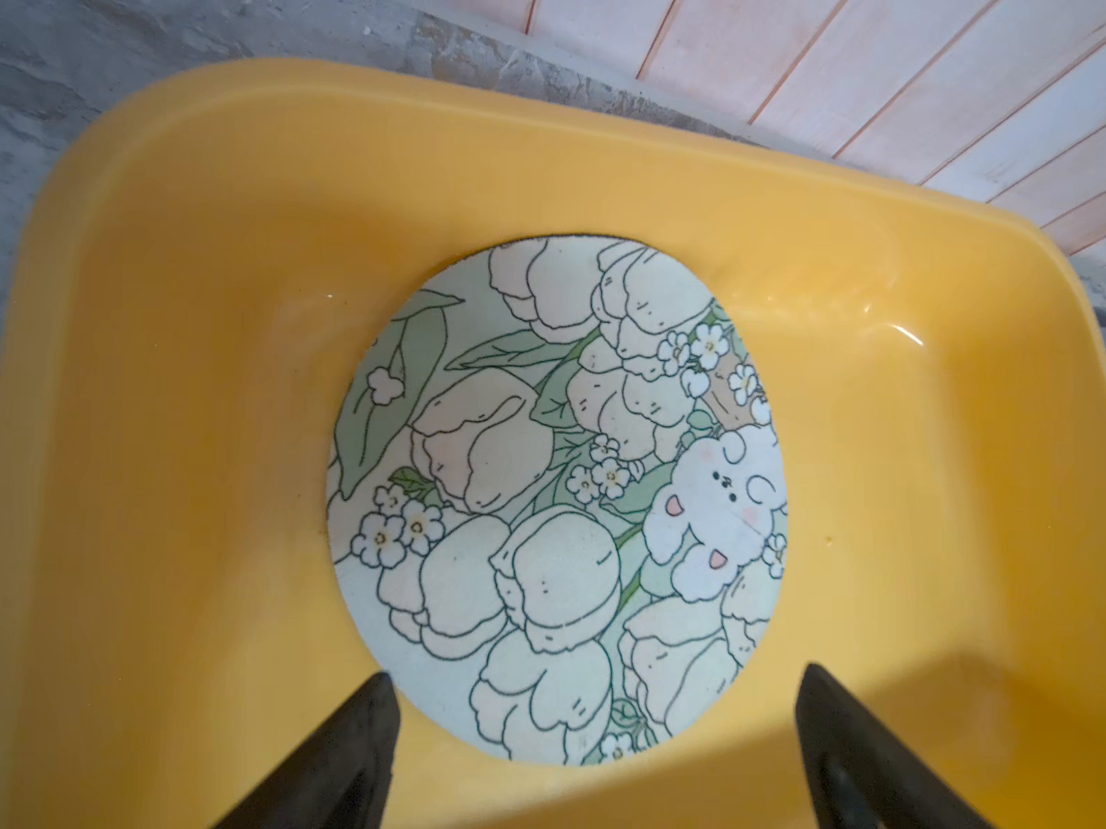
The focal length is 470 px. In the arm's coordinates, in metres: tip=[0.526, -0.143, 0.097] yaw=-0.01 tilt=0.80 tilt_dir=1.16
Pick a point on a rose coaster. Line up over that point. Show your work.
Rose coaster: at (556, 470)
Going straight down, the gripper lands at: (528, 632)
Gap right in the image: about 0.007 m
Gap up in the image: about 0.050 m
Image right, in the arm's axes = (cos(yaw), sin(yaw)) = (cos(-0.01), sin(-0.01)) = (1.000, -0.010)
Image up, in the arm's axes = (-sin(yaw), cos(yaw)) = (0.010, 1.000)
Move = gap right * image right + gap up * image up = 0.007 * (1.000, -0.010) + 0.050 * (0.010, 1.000) = (0.007, 0.050) m
New position = tip + move = (0.526, -0.143) + (0.007, 0.050) = (0.533, -0.093) m
Length of the move = sqrt(0.007^2 + 0.050^2) = 0.050 m
Already lined up (within 0.02 m)? 0.050 >= 0.02, so no
